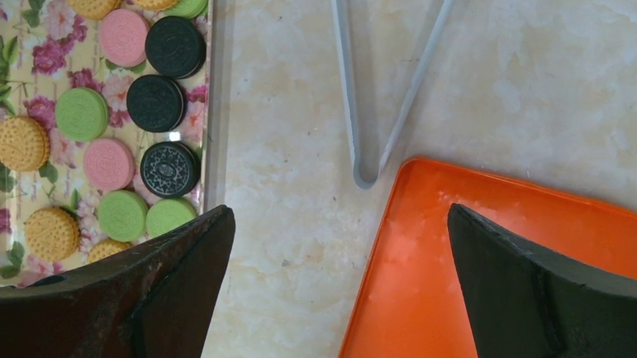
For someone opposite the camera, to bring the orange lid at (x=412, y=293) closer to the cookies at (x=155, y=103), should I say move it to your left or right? right
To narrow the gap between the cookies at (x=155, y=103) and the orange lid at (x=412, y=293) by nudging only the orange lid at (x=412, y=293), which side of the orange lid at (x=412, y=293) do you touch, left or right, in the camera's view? right
